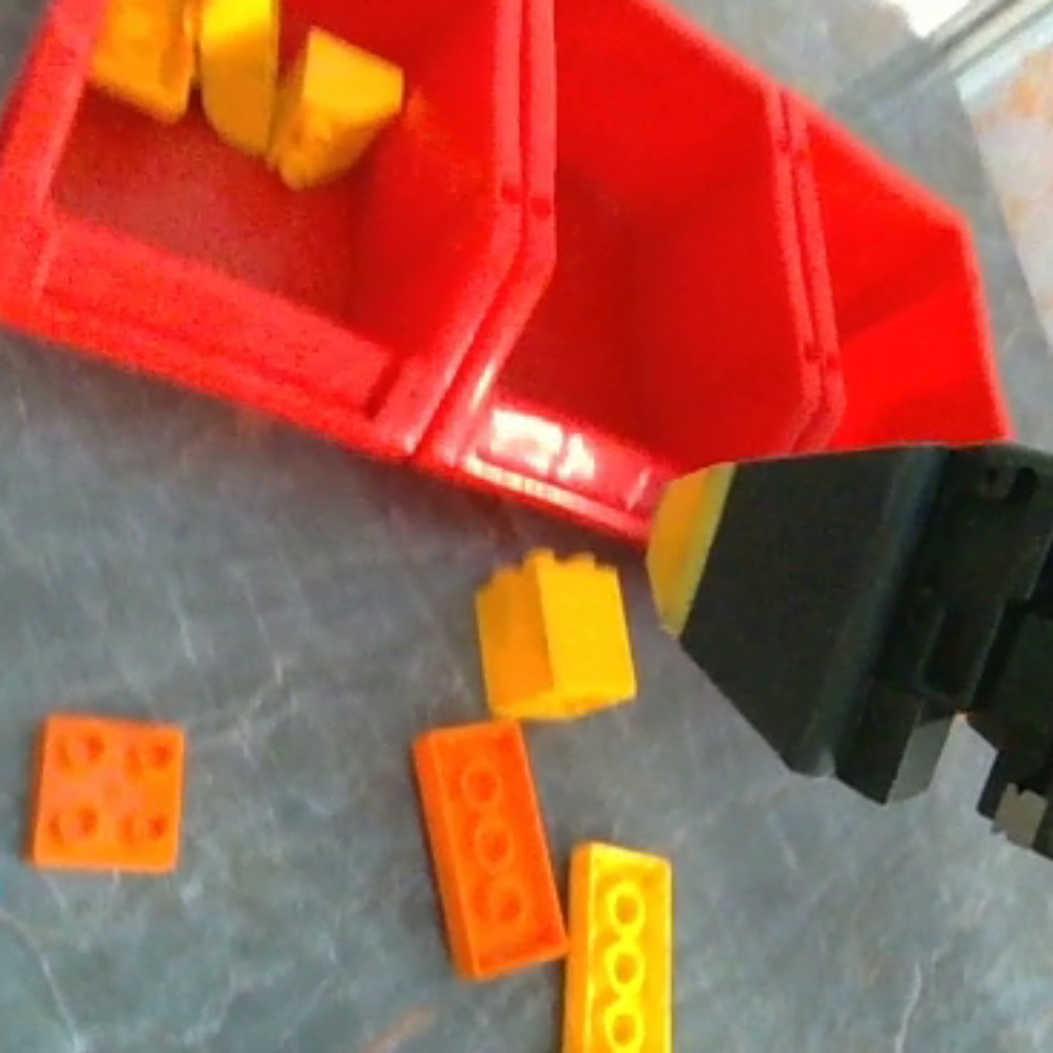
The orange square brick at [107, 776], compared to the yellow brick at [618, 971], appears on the left side in the image.
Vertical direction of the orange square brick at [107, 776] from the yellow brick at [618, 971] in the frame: up
